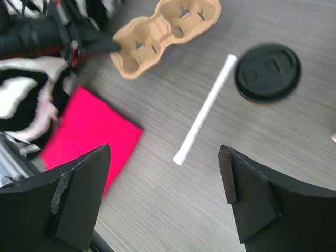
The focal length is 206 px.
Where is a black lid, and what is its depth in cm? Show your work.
Location: (267, 72)
Endpoints: (267, 43), (267, 103)
Apparent size = 103 − 43 = 60 px
Physical size ≈ 8.3 cm
Depth = focal length × physical size / apparent size = 206 × 8.3 / 60 = 28.5 cm
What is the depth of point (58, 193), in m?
0.080
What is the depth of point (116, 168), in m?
0.456
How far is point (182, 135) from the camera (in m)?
0.422
